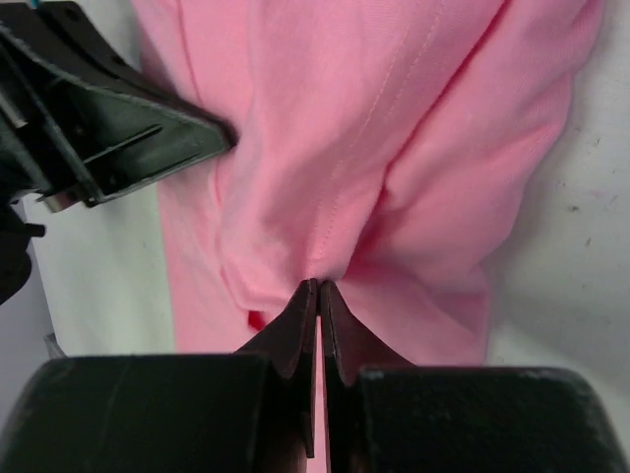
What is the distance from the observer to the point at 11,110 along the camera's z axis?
185 millimetres

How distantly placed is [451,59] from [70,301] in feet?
1.916

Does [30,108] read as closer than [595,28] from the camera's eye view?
No

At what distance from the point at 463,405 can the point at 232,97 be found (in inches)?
7.55

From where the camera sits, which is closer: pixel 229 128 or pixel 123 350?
pixel 229 128

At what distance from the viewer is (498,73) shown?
108 millimetres

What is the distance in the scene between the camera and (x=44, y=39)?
187mm

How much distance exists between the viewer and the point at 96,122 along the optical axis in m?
0.205

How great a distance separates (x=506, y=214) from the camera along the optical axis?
0.124m

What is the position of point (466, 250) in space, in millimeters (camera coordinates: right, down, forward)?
(50, 3, 134)

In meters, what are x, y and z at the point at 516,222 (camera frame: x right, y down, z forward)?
(0.065, -0.007, 0.130)

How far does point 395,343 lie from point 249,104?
130mm

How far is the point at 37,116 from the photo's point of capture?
193 millimetres

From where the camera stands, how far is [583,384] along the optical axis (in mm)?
33

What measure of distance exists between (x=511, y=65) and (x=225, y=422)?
115 millimetres

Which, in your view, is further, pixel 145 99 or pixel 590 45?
pixel 145 99

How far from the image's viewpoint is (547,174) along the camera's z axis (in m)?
0.120

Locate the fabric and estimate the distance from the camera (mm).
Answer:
(394, 128), 128 mm
